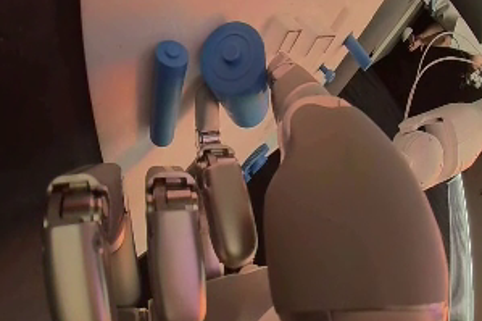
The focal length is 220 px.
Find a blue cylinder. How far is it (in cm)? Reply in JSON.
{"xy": [168, 89], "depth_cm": 8.6}
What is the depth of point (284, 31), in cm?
13.0
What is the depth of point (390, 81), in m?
2.430
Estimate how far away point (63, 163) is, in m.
0.085
